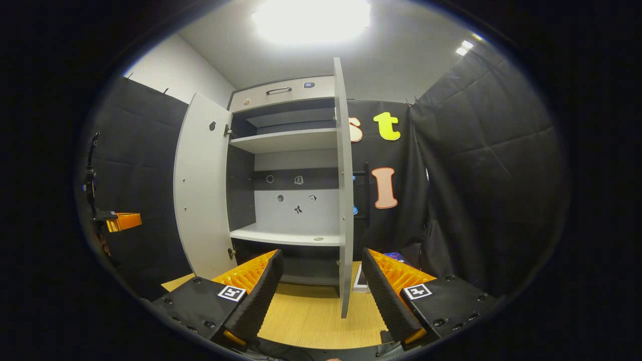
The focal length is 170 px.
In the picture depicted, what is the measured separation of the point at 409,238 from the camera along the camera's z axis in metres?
0.943

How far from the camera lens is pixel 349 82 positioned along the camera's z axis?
1226 mm

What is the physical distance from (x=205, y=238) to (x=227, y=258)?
0.148 meters

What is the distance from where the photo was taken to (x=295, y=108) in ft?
2.037

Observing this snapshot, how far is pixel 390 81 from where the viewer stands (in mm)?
1175

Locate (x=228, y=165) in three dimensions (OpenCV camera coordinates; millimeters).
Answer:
(-399, -90, 601)

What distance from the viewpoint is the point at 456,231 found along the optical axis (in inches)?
24.71

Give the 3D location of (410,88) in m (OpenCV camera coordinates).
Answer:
(0.880, -1.083, 1.150)

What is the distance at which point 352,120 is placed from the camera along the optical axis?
114.2 centimetres

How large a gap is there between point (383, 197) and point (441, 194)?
1.300 feet

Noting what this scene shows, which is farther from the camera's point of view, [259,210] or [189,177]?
[259,210]

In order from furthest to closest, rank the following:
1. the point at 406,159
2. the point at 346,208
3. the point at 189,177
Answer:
the point at 406,159 > the point at 189,177 > the point at 346,208

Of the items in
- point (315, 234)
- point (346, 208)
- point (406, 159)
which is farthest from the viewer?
point (406, 159)

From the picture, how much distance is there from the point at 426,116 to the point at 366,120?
0.469 metres

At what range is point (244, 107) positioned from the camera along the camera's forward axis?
22.20 inches

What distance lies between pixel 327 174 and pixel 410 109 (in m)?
1.006

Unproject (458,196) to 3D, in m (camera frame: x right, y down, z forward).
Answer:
(0.734, 0.076, 0.633)

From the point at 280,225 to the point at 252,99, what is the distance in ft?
2.320

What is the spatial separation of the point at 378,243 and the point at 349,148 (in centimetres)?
95.4

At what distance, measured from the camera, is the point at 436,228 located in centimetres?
82.5

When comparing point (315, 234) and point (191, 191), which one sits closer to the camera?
point (191, 191)

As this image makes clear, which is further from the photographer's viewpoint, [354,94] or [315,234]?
[354,94]

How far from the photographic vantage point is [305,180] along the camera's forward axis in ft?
2.686
